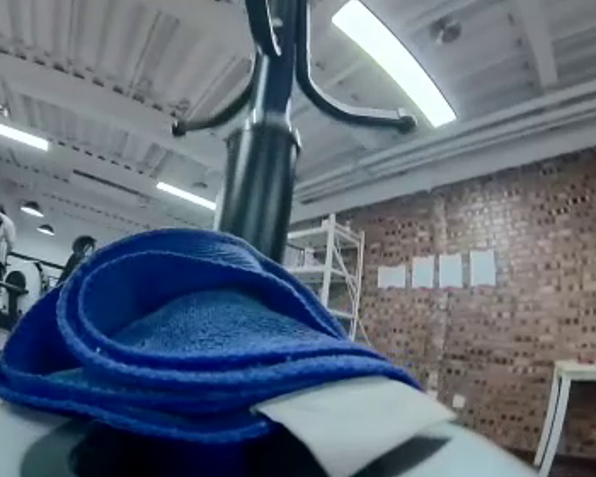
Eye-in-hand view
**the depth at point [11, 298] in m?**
Point [11, 298] lies at roughly 0.86m from the camera.

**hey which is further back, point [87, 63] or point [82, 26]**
Of point [87, 63] and point [82, 26], the more distant from the viewpoint is point [87, 63].

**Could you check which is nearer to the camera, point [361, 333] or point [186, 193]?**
Of the two, point [361, 333] and point [186, 193], the one nearest the camera is point [361, 333].

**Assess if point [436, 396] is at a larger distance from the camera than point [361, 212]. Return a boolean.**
false

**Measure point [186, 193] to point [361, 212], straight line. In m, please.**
In the real scene, point [186, 193] and point [361, 212] are separated by 2.29m, point to point.

